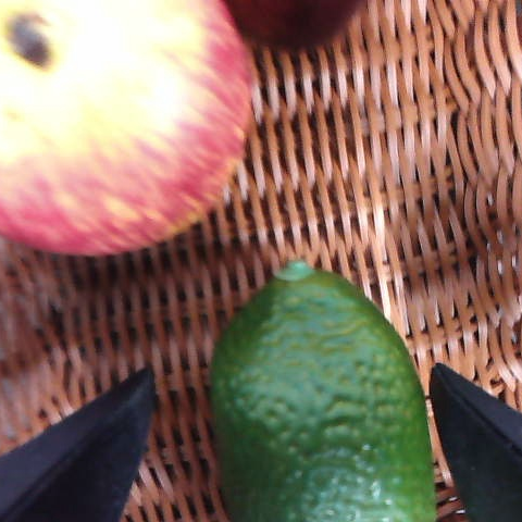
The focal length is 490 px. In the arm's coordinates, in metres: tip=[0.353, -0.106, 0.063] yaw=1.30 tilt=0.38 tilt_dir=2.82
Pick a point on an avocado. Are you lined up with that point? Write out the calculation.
Avocado: at (319, 407)
Going straight down, the gripper lands at: (298, 380)
Offset right in the image ≈ 0.004 m
Offset up in the image ≈ -0.002 m
Image right, in the arm's axes = (cos(yaw), sin(yaw)) = (cos(1.30), sin(1.30)) = (0.267, 0.964)
Image up, in the arm's axes = (-sin(yaw), cos(yaw)) = (-0.964, 0.267)
Move = offset right × image right + offset up × image up = 0.004 × (0.267, 0.964) + (-0.002) × (-0.964, 0.267) = (0.003, 0.003) m
Goal = tip + move = (0.353, -0.106) + (0.003, 0.003) = (0.356, -0.103) m
Length of the move = √(0.003² + 0.003²) = 0.004 m
Lined up (within 0.02 m)? 0.004 < 0.02, so yes
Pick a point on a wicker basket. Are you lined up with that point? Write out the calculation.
Wicker basket: at (481, 219)
Going straight down, the gripper lands at: (298, 380)
Offset right in the image ≈ 0.058 m
Offset up in the image ≈ 0.042 m
Image right, in the arm's axes = (cos(yaw), sin(yaw)) = (cos(1.30), sin(1.30)) = (0.267, 0.964)
Image up, in the arm's axes = (-sin(yaw), cos(yaw)) = (-0.964, 0.267)
Move = offset right × image right + offset up × image up = 0.058 × (0.267, 0.964) + 0.042 × (-0.964, 0.267) = (-0.025, 0.067) m
Goal = tip + move = (0.353, -0.106) + (-0.025, 0.067) = (0.328, -0.039) m
Length of the move = √((-0.025)² + 0.067²) = 0.072 m
Lined up (within 0.02 m)? 0.072 ≥ 0.02, so no
